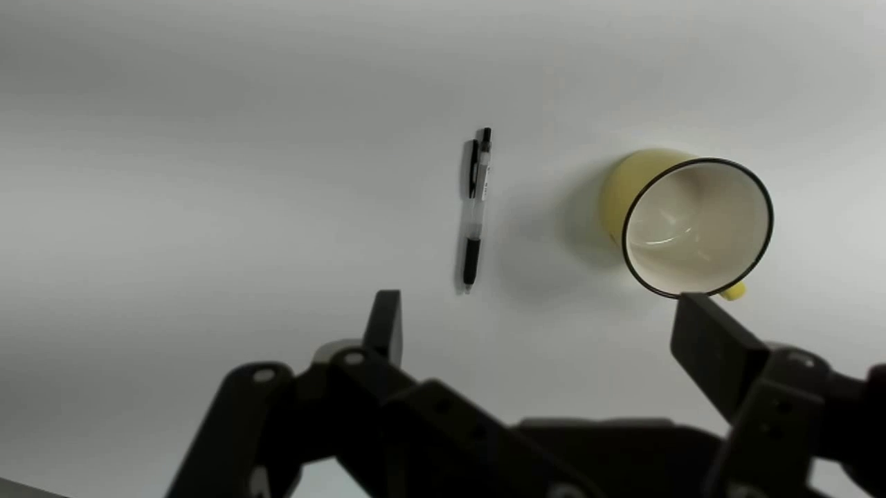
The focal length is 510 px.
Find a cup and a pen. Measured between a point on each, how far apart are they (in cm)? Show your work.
Cup: pixel (687, 216), depth ≈ 39.8 cm
Pen: pixel (481, 170), depth ≈ 40.3 cm
Gap in the image plane ≈ 16.5 cm
Depth gap = 40.3 - 39.8 = 0.5 cm
Total distance = sqrt(gap in the image plane^2 + depth gap^2) = sqrt(16.5^2 + 0.5^2) = 16.5 cm
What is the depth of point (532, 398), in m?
0.483
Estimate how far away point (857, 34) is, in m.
0.365
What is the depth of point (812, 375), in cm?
10.9
